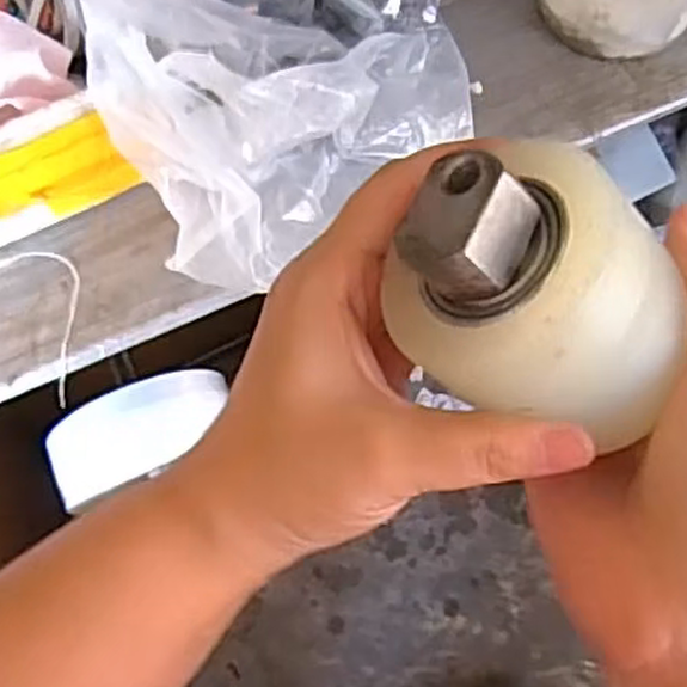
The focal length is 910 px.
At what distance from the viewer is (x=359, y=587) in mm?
1247

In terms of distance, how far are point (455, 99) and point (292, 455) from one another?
0.377 m

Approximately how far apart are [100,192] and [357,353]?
14.07 inches

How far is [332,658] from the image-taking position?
1.222 metres

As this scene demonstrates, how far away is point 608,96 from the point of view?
22.43 inches

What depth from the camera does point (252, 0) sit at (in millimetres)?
547

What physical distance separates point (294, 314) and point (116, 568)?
0.271ft

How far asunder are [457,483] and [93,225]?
40.5 cm

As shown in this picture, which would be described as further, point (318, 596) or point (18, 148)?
point (318, 596)

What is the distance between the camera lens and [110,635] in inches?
10.09

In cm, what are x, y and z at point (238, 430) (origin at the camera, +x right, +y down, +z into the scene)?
(-2.8, 2.2, 25.2)

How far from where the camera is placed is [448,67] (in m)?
0.578

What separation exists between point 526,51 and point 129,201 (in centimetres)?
28.0

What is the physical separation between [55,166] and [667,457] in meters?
0.402

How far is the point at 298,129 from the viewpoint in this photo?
434 mm

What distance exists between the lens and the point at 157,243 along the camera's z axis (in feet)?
1.881

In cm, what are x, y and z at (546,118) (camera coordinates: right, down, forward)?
(13.2, -14.7, 56.8)

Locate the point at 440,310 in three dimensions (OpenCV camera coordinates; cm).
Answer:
(2.5, -0.9, 23.2)

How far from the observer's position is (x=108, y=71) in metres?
0.477
